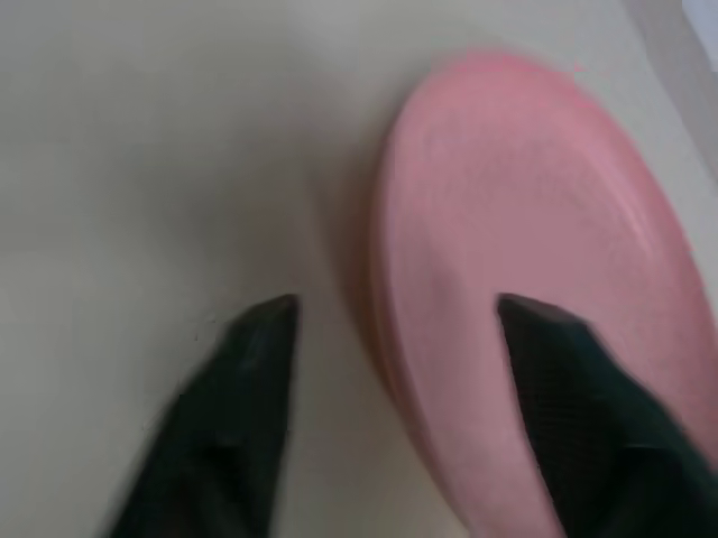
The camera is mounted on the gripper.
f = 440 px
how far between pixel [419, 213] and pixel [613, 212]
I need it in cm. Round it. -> Approx. 14 cm.
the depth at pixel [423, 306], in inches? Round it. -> Approx. 5 in.
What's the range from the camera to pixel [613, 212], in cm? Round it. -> Approx. 23 cm.
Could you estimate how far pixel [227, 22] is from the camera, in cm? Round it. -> Approx. 14 cm.
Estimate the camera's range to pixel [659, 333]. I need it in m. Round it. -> Approx. 0.22 m.
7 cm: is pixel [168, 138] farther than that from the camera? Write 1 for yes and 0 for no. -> 1
